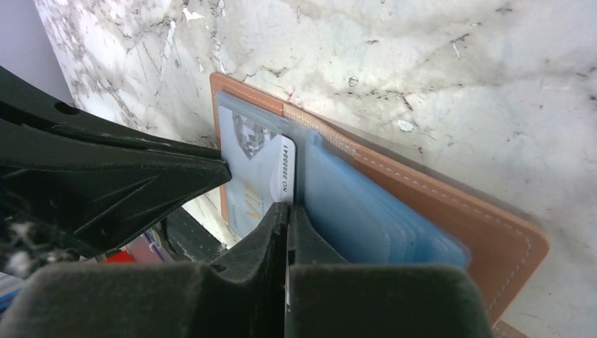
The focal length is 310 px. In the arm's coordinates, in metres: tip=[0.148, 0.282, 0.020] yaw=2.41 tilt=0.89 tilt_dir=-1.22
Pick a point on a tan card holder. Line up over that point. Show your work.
Tan card holder: at (506, 243)
Where the gripper would land: (300, 203)
Error right in the picture ≈ 0.084 m
Error up in the picture ≈ 0.029 m, after correcting for the viewing angle (in raw pixels, the point is below the landing spot)
Picture right, in the arm's axes = (cos(yaw), sin(yaw)) = (cos(2.41), sin(2.41)) = (-0.744, 0.668)
Picture up, in the arm's axes = (-sin(yaw), cos(yaw)) = (-0.668, -0.744)
Move = error right × picture right + error up × picture up = 0.084 × (-0.744, 0.668) + 0.029 × (-0.668, -0.744) = (-0.082, 0.035) m
Target = tip + move = (0.148, 0.282) + (-0.082, 0.035) = (0.066, 0.317) m
Length of the move = √((-0.082)² + 0.035²) = 0.089 m
Lined up already (within 0.02 m)? 0.089 ≥ 0.02, so no
